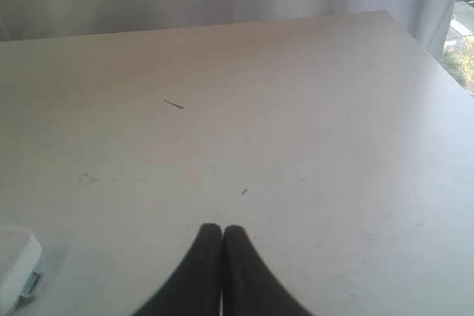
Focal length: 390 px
left or right from the jaws to the power strip at pixel [0, 272]: Left.
Wrist image vertical direction from the gripper axis for the power strip at pixel [0, 272]: Down.
the power strip at pixel [0, 272] forward offset from the jaw tips along the tool axis: 10.4 centimetres.
